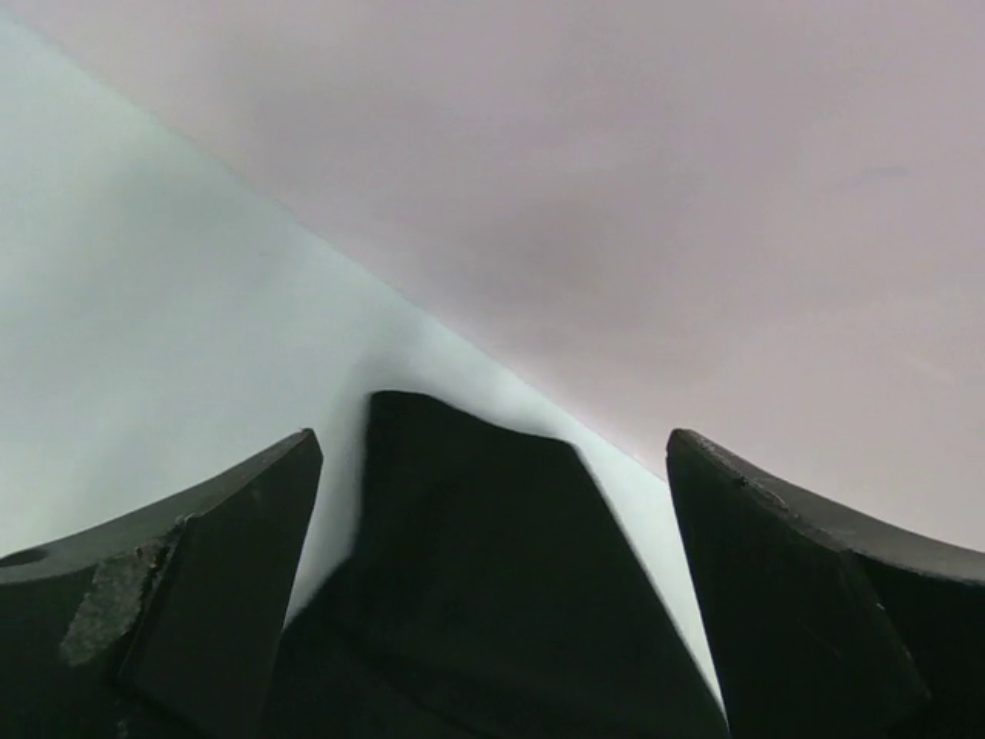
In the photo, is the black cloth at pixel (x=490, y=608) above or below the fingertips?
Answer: below
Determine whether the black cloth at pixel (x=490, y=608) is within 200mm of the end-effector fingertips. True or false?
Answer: true
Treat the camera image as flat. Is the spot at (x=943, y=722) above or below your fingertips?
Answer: below
